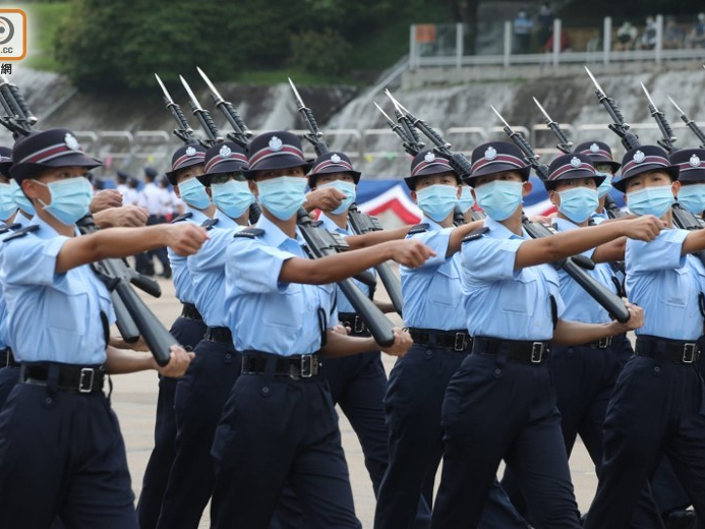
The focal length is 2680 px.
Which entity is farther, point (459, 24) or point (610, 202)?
point (459, 24)

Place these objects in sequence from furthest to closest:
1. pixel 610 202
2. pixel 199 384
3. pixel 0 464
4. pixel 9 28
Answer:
pixel 9 28, pixel 610 202, pixel 199 384, pixel 0 464

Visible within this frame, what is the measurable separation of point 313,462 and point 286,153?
4.91 ft

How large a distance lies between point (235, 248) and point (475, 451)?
1.63 m

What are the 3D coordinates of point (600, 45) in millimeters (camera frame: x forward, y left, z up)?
(70230, -6504, 5745)

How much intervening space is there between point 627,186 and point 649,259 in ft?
3.32

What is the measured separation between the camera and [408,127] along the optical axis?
18.2 m

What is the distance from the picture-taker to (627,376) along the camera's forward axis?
13.7 m

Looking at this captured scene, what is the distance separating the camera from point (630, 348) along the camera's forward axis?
16287 millimetres

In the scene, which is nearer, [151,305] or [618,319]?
[618,319]

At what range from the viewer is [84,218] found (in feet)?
37.9

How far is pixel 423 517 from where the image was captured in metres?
15.1

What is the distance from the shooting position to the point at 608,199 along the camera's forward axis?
61.9 ft

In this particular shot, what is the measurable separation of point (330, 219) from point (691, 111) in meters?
47.1

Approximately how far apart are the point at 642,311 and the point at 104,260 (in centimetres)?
284

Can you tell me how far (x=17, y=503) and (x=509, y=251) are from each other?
2.87m

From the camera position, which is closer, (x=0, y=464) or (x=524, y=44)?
(x=0, y=464)

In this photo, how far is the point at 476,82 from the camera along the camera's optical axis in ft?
242

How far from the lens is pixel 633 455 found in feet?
44.1

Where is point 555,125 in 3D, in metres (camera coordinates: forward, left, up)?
(20.07, -1.52, 1.04)

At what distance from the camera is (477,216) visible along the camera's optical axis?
77.7 ft

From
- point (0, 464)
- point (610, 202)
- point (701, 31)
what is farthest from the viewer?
point (701, 31)

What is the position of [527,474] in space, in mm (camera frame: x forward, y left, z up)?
(12545, -819, -983)
